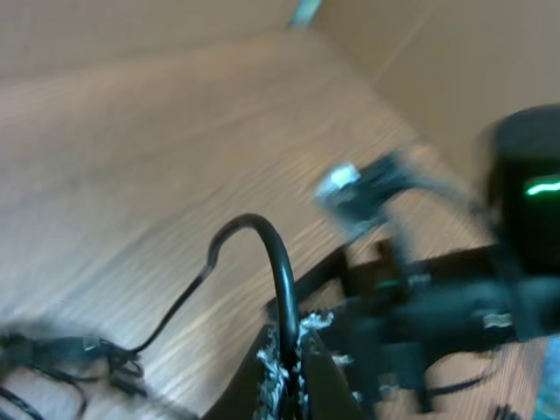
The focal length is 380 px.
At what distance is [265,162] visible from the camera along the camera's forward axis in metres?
0.584

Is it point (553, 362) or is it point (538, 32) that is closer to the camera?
point (538, 32)

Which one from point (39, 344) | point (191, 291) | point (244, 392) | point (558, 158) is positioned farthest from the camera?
point (191, 291)

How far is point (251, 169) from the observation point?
1.852 feet

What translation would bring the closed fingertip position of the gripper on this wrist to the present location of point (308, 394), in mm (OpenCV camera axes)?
(2, -4, -33)

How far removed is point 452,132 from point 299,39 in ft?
1.281

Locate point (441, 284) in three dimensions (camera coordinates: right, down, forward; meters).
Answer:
(0.088, 0.041, 0.203)

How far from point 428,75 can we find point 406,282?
70.7 cm

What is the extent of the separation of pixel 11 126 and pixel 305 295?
15.74 inches

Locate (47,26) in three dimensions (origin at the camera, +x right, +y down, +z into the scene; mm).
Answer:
(-278, -220, 462)

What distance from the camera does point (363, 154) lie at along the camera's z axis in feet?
2.325

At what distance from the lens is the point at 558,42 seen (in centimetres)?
62.7

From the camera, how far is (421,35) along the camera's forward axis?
0.755 m

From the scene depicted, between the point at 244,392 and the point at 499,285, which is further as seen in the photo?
the point at 499,285

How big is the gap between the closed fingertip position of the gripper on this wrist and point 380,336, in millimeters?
99

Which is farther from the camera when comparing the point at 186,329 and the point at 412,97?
the point at 412,97

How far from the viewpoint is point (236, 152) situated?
57.1 cm

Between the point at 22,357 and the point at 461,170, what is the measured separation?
82.5cm

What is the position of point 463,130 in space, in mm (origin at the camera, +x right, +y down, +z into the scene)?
(389, -169, 783)

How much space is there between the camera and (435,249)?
647 millimetres

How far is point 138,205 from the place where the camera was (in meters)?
0.456

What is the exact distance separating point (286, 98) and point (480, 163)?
0.441 metres

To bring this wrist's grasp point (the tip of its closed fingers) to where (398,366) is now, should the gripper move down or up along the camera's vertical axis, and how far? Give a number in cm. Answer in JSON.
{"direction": "down", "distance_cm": 4.3}

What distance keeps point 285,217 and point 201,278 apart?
15.8 centimetres

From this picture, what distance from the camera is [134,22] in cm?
54.9

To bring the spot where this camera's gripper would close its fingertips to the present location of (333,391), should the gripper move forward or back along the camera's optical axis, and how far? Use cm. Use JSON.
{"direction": "back", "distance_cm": 3.3}

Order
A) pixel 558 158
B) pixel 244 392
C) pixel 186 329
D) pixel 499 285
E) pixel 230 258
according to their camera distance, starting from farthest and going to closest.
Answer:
pixel 230 258 → pixel 186 329 → pixel 499 285 → pixel 558 158 → pixel 244 392
